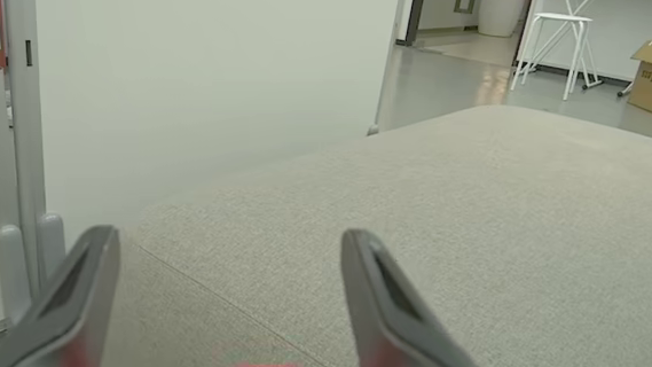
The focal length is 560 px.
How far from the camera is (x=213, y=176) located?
109.4 centimetres

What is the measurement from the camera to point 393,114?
2799mm

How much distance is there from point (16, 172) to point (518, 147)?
31.34 inches

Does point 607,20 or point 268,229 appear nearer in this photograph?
point 268,229

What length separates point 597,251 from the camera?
68.2cm

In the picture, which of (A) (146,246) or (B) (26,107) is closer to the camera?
(A) (146,246)

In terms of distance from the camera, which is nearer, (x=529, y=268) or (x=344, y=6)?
(x=529, y=268)

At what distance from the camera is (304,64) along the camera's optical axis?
122.8 cm

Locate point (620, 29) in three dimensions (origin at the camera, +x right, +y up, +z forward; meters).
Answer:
(1.750, 0.926, 3.804)

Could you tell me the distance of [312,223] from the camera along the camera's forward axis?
0.626 metres

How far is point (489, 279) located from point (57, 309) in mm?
532

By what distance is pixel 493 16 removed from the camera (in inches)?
209.25

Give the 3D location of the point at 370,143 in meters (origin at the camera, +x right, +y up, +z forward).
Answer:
(0.069, 0.063, 0.935)

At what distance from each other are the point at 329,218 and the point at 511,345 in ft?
0.758

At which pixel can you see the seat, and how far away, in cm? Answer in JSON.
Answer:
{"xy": [486, 211], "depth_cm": 71.9}

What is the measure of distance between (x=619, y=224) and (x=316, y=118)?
709mm

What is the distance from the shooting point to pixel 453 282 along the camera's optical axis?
55.3cm

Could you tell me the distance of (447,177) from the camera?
2.648ft
